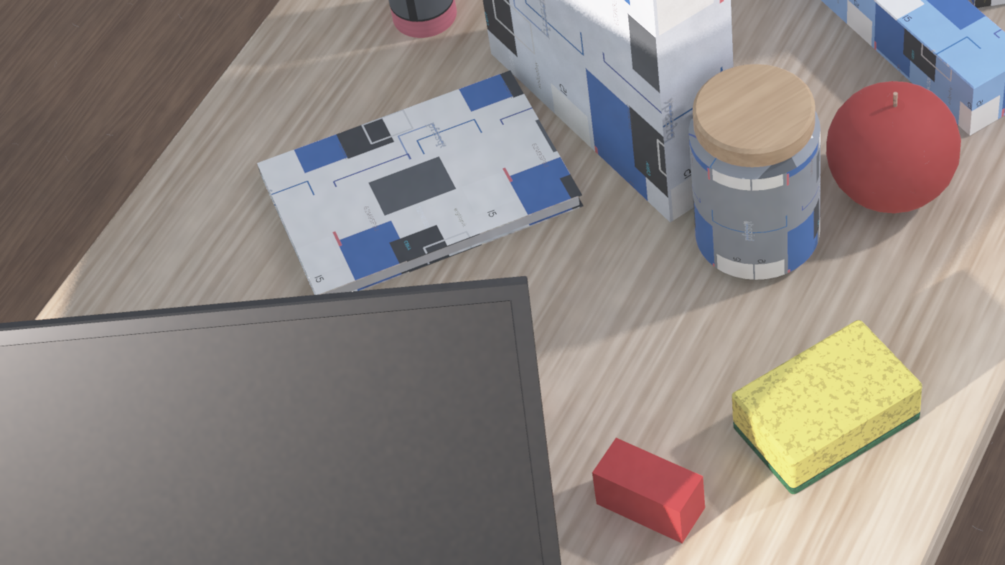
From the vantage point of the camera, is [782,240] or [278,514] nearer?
[278,514]

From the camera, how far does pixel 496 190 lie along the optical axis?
1359 mm

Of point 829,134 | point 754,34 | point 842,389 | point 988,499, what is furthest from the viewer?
point 988,499

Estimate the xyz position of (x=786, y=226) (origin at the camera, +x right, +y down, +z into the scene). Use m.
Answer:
(0.162, -0.032, 1.267)

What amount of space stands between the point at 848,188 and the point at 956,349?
0.116 metres

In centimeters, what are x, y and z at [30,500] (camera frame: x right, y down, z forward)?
(-23.9, 11.1, 112.5)

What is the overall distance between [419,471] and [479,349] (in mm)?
76

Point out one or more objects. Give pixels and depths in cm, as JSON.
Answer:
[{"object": "block", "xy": [649, 490], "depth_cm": 118.8}, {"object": "jar", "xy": [755, 171], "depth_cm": 123.0}]

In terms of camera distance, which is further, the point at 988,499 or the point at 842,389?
the point at 988,499

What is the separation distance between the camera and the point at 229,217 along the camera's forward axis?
4.540 feet

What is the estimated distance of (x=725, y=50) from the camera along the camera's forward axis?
1264 mm

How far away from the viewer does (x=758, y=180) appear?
1.231 meters

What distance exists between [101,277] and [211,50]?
3.527ft

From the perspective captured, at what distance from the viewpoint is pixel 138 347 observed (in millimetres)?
1084

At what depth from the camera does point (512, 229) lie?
135.1cm

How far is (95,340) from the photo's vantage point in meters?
1.082

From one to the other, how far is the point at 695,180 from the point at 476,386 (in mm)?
243

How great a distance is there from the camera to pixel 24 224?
7.481 ft
